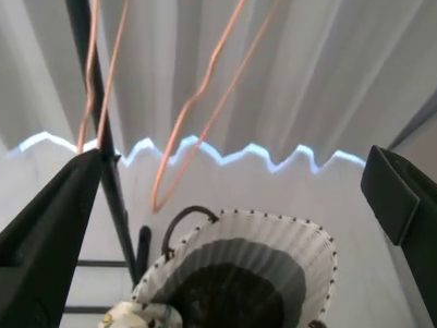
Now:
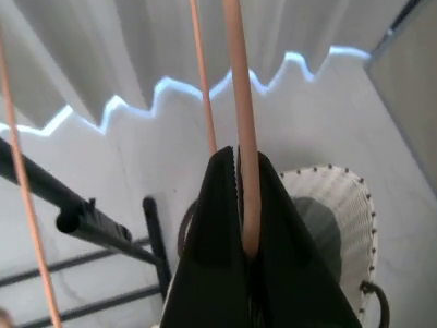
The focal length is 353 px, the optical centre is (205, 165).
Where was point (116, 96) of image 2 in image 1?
[148, 138]
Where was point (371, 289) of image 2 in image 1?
[317, 326]
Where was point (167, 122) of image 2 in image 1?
[183, 171]
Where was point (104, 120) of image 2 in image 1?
[131, 154]
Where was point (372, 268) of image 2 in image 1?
[322, 310]
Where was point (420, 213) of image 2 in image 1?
[390, 317]
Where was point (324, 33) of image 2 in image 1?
[331, 134]
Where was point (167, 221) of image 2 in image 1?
[156, 253]
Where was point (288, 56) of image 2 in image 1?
[300, 147]
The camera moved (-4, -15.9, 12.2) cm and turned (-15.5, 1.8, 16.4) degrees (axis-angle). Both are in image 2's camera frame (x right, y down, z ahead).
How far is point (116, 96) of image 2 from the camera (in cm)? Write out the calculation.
Same point in image 1: (148, 138)
Lens distortion: small
With the camera's turn undone = (148, 138) rotated by (15.5, -1.8, -16.4) degrees = (114, 59)
Disparity in y = 59 - 96 = -37 px
Pixels from centre = 59 - 165 = -106 px
Depth = (focal length * move down - pixels from centre * move ahead) / disparity = (353 * (-15.9) - (-106) * 12.2) / (-37) = (-5612.7 - (-1293.2)) / (-37) = -4319.5 / (-37) = 116.7 cm
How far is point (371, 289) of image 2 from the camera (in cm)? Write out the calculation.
Same point in image 1: (317, 326)
Lens distortion: small
With the camera's turn undone = (317, 326) rotated by (15.5, -1.8, -16.4) degrees = (323, 189)
Disparity in y = 189 - 289 = -100 px
Pixels from centre = 189 - 165 = 24 px
Depth = (focal length * move down - pixels from centre * move ahead) / disparity = (353 * (-15.9) - 24 * 12.2) / (-100) = (-5612.7 - 292.8) / (-100) = -5905.5 / (-100) = 59.1 cm
